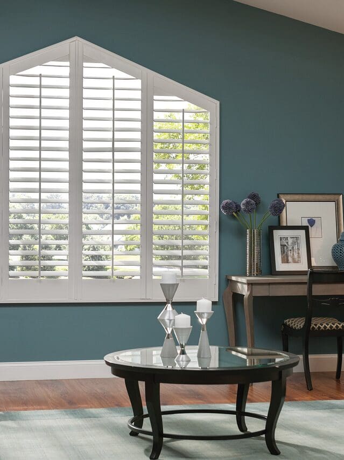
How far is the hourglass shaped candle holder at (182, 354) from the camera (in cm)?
360.7
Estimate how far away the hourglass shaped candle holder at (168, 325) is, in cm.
367.4
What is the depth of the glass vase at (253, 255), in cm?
556.6
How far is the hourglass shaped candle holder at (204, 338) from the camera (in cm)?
365.6
